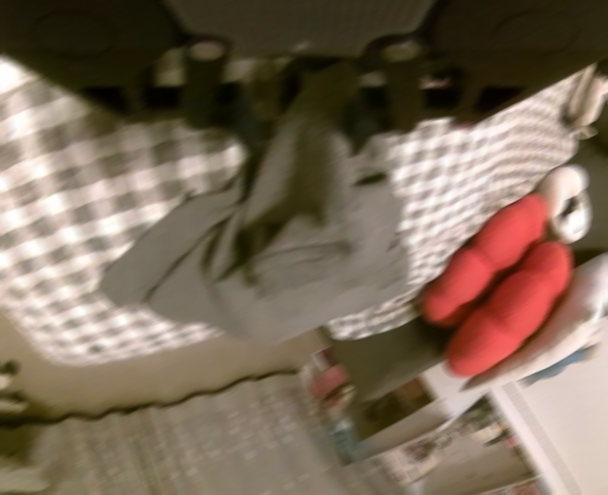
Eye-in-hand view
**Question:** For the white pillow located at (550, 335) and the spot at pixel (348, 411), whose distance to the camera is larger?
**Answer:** The spot at pixel (348, 411).

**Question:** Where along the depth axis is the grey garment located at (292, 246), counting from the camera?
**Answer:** Approximately 7.3 in.

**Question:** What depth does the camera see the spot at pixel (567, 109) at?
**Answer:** Approximately 17.0 in.

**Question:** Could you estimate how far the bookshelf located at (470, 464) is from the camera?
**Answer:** Approximately 54.5 in.

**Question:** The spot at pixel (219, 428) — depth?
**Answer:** Approximately 60.6 in.

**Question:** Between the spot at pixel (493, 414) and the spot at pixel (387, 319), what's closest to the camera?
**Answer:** The spot at pixel (387, 319).

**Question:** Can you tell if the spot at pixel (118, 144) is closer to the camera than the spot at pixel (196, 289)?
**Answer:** Yes.

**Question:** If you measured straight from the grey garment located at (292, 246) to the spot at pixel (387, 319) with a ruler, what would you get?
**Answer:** Approximately 22.4 in.

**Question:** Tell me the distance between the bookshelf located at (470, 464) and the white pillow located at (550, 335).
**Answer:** Approximately 57.2 in.

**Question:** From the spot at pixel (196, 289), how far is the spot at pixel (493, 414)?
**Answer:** Approximately 55.4 in.

